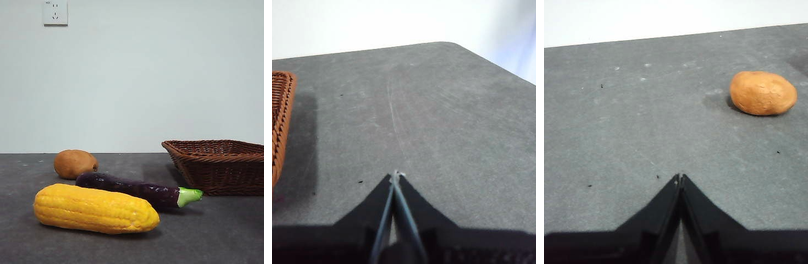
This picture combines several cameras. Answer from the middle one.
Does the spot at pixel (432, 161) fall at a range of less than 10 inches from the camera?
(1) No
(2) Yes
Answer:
1
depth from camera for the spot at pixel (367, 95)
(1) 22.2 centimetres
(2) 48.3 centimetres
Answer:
2
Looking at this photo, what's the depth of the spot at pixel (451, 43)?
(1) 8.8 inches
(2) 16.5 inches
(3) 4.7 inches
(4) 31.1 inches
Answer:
4
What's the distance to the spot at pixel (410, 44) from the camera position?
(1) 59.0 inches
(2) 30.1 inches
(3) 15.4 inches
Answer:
2
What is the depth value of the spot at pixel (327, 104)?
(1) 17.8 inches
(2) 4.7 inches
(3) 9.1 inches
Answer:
1
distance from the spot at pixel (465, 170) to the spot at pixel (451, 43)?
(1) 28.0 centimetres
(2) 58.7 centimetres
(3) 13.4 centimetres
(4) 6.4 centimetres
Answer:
2
